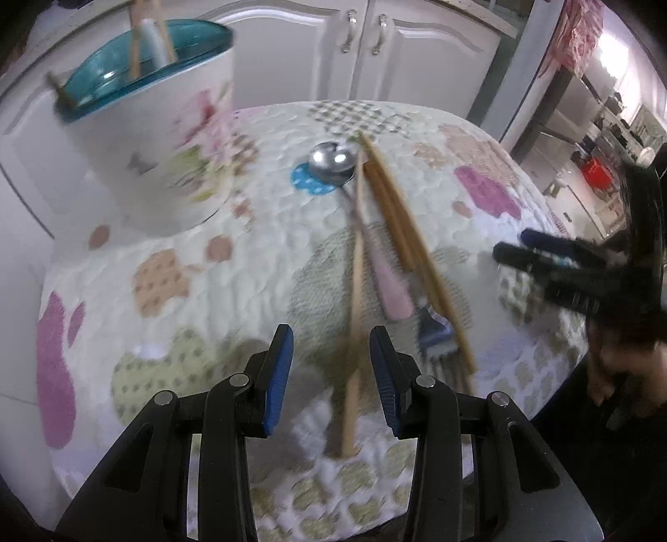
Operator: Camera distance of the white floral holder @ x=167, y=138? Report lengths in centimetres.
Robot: 9.7
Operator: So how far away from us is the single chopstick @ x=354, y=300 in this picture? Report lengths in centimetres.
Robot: 15.3
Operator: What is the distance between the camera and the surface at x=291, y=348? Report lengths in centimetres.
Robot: 11.2
